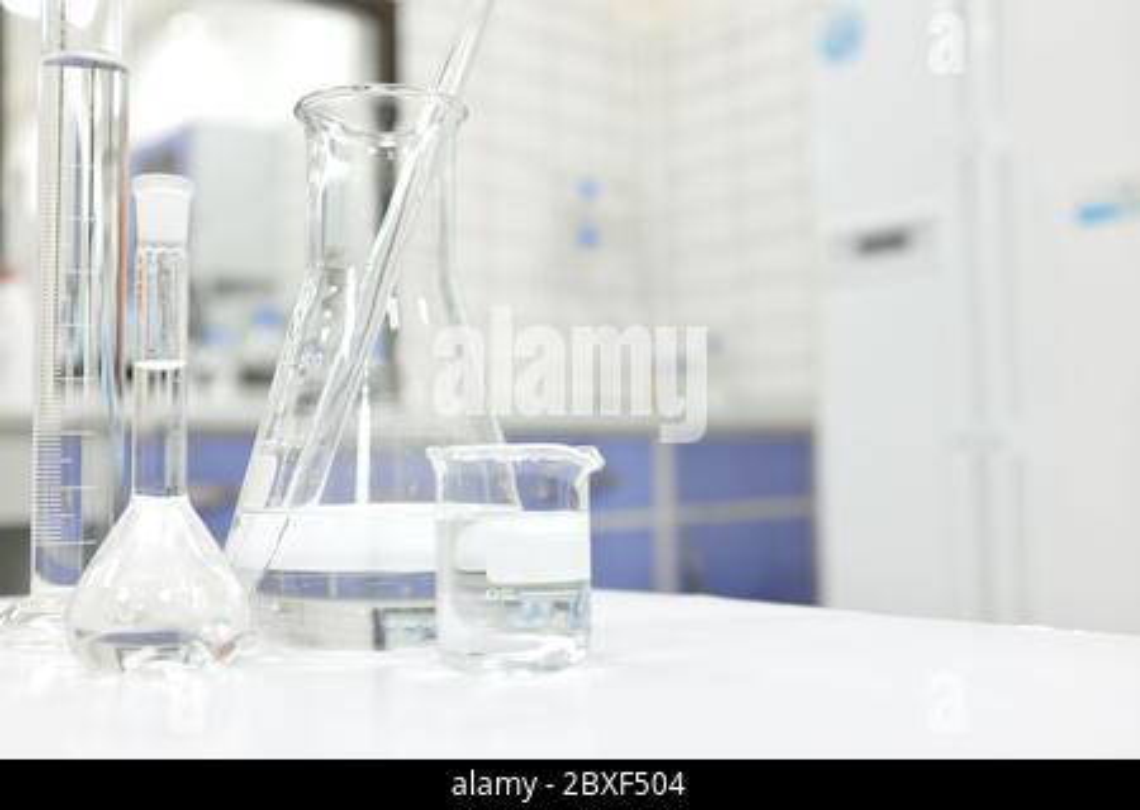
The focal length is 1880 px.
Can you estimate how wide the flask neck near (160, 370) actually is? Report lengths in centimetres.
1.4 cm.
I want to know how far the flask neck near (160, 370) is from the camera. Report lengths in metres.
0.538 m.
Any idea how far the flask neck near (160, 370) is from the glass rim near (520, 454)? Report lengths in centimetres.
10.6 cm.
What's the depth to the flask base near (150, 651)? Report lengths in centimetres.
50.6 cm.
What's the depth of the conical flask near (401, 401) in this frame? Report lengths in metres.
0.567 m.
